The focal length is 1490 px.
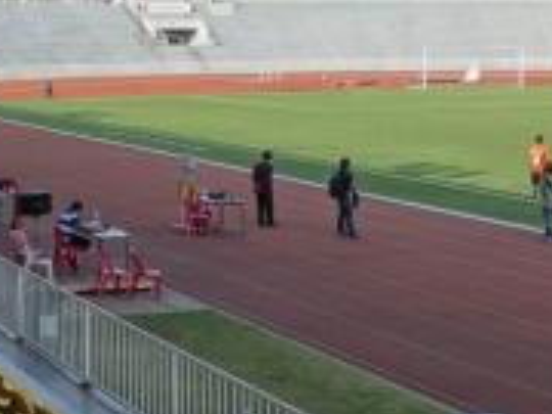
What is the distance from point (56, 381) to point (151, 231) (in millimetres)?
10784

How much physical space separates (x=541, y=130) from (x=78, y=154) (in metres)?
13.7

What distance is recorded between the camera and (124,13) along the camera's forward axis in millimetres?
78016

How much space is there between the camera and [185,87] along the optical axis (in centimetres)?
6331

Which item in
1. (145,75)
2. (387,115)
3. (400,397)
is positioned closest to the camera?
(400,397)

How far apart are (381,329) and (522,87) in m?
47.8

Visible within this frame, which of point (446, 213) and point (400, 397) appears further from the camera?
point (446, 213)

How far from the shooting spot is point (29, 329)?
13.4 metres

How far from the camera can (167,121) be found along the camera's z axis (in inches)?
1787

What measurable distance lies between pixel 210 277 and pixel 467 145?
19.4 metres

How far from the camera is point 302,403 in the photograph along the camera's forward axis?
12.7 m

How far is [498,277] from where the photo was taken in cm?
1932

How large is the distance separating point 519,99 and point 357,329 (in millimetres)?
39876

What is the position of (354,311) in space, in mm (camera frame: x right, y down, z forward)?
(866, 1177, 17076)

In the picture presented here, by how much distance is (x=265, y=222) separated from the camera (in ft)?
77.3

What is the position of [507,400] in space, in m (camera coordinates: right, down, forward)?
(1.98, 1.67, 13.23)

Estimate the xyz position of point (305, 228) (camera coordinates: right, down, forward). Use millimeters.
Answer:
(436, 335, 23471)

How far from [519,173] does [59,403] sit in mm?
21289

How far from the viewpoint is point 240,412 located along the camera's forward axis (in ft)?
31.9

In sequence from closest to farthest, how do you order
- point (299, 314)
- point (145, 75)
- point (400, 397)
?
point (400, 397) → point (299, 314) → point (145, 75)

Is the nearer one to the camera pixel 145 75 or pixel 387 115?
pixel 387 115

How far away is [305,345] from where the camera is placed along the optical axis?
15.3 meters
